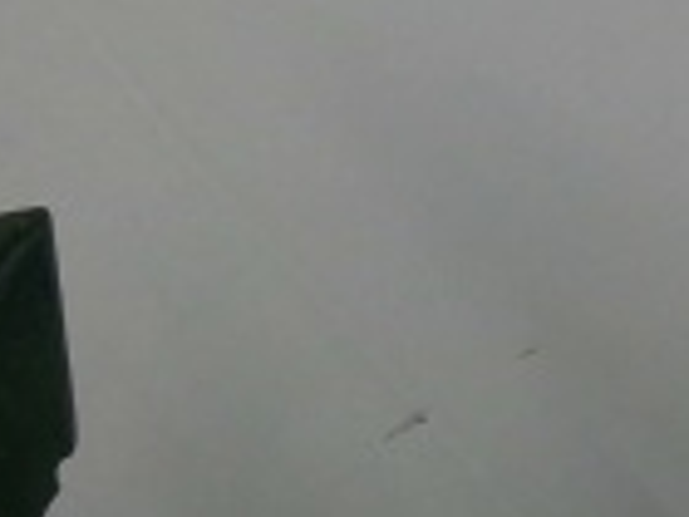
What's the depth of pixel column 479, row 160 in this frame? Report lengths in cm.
Looks like 16.8 cm.
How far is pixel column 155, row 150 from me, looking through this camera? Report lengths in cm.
Depth: 17.4 cm.
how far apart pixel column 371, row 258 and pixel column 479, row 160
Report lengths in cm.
Straight line: 2.4 cm.
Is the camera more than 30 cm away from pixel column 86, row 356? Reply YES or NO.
NO
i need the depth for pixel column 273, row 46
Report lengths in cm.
It's roughly 18.2 cm from the lens.
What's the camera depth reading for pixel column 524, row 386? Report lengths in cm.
I'd estimate 15.0 cm.
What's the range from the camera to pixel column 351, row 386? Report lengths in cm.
Its depth is about 15.2 cm.
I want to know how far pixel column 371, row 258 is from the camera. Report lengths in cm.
Around 16.1 cm.
